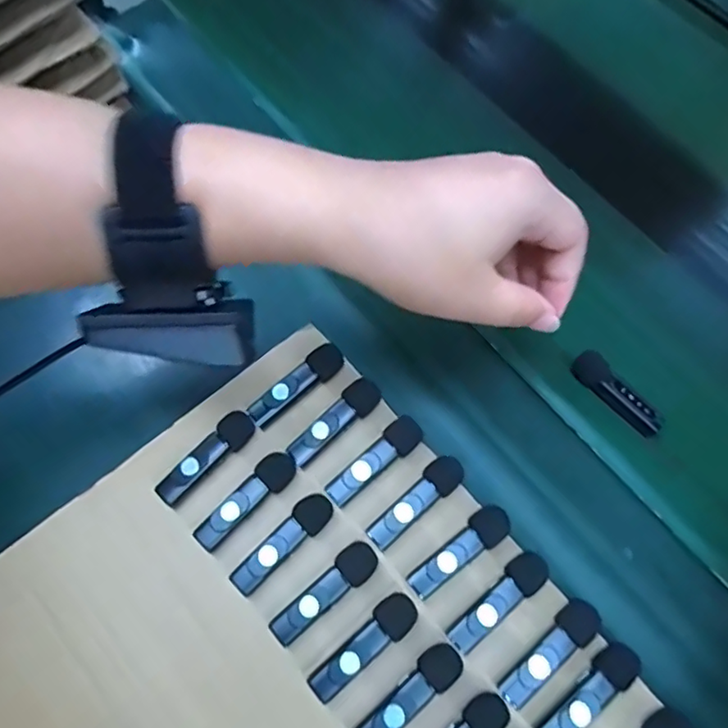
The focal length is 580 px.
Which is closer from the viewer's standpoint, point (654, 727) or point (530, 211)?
point (530, 211)

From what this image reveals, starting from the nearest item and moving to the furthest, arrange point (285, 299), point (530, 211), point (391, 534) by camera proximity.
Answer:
1. point (530, 211)
2. point (391, 534)
3. point (285, 299)

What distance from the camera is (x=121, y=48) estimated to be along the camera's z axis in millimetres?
426

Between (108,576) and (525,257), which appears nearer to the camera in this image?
(525,257)

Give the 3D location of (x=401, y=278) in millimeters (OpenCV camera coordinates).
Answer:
(15, -33, 226)

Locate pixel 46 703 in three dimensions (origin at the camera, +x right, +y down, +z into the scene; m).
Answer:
(-0.165, 0.177, 0.301)

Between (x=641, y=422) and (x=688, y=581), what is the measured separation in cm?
9.3

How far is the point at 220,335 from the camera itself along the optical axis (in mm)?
250

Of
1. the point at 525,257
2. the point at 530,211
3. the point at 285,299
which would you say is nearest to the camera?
the point at 530,211

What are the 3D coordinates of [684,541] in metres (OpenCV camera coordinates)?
(0.190, 0.105, 0.344)

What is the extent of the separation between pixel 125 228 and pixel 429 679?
253mm

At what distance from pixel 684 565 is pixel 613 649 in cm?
7.3

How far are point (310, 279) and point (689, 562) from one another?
27.7 centimetres

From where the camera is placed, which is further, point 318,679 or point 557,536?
point 557,536

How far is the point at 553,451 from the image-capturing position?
0.363 m

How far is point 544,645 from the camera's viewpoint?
298 millimetres

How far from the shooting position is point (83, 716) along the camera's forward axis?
1.007ft

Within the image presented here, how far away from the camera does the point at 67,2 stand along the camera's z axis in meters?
0.338

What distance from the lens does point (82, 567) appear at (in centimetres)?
31.4

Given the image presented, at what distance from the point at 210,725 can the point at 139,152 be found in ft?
0.989

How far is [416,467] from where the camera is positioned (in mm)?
335

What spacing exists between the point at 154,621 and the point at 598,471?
0.275 metres

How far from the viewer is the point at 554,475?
1.174ft
